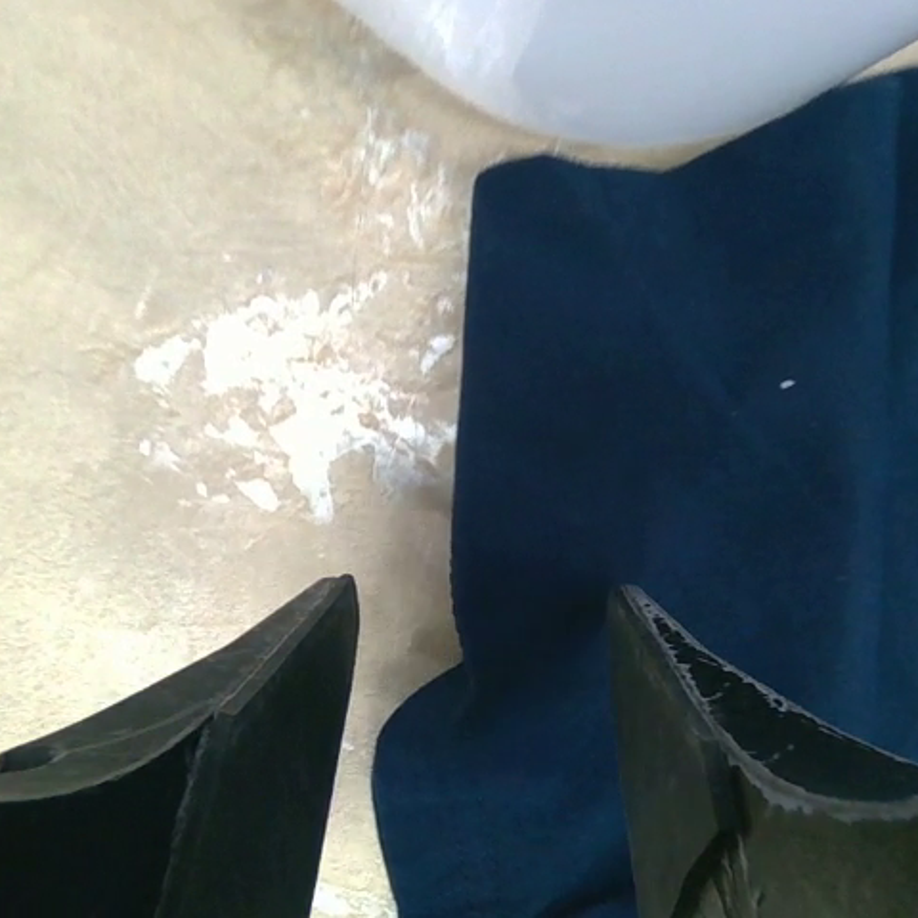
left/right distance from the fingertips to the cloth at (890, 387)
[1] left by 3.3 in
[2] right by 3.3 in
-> [2] right by 3.3 in
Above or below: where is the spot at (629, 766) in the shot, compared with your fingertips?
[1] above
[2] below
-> [2] below
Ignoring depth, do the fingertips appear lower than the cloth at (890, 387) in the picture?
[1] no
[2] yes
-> [2] yes
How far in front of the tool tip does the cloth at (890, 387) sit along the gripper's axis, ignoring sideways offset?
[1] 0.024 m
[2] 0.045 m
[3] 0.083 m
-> [2] 0.045 m
